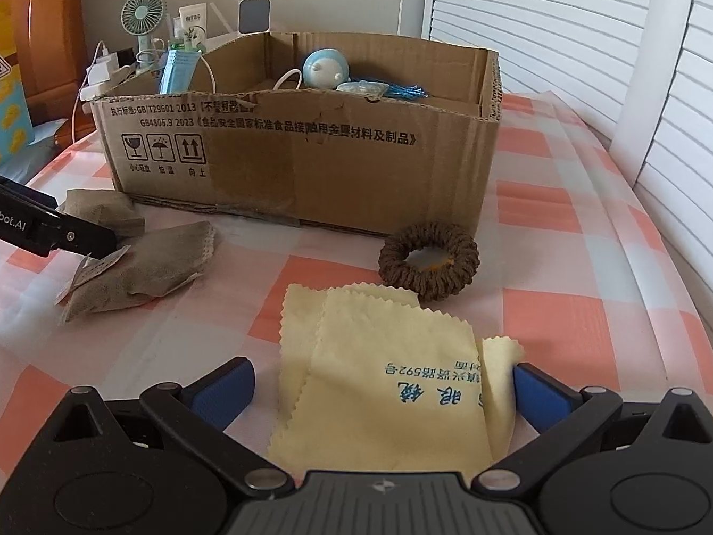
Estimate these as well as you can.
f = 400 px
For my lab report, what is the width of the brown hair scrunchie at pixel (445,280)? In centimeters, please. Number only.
4.7
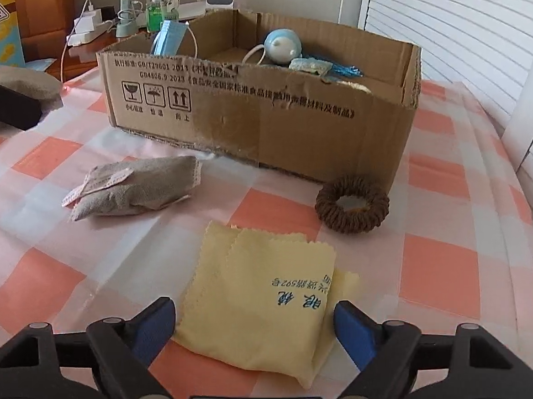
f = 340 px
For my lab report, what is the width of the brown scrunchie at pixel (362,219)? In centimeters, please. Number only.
4.8
